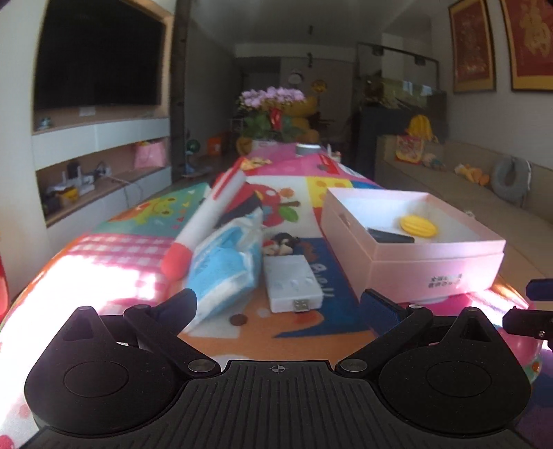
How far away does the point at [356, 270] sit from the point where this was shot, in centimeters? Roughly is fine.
25 cm
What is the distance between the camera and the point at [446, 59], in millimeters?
1911 mm
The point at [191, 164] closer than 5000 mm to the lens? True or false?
true
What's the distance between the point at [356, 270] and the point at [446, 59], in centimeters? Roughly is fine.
306 cm
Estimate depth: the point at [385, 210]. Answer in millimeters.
404 mm
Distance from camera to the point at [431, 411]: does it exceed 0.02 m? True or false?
true
